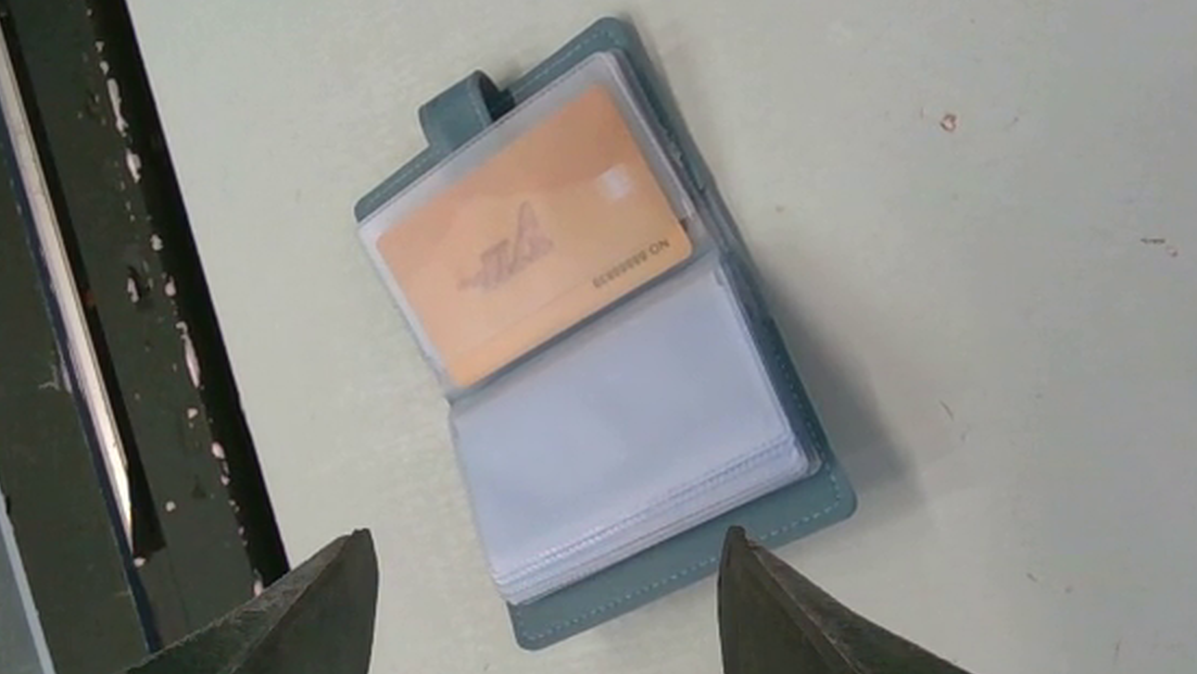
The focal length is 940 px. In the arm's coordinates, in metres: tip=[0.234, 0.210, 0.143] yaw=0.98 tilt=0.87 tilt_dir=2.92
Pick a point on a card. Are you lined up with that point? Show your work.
Card: pixel (548, 231)
Where the gripper would land if lowered vertically: (697, 479)
Gap right in the image ~ -0.050 m
Gap up in the image ~ 0.068 m
Image right, in the arm's axes = (cos(yaw), sin(yaw)) = (cos(0.98), sin(0.98)) = (0.557, 0.830)
Image up, in the arm's axes = (-sin(yaw), cos(yaw)) = (-0.830, 0.557)
Move = gap right * image right + gap up * image up = -0.050 * (0.557, 0.830) + 0.068 * (-0.830, 0.557) = (-0.084, -0.004) m
New position = tip + move = (0.234, 0.210) + (-0.084, -0.004) = (0.150, 0.206) m
Length of the move = sqrt((-0.084)**2 + (-0.004)**2) = 0.084 m
Lined up (within 0.02 m)? 0.084 >= 0.02, so no
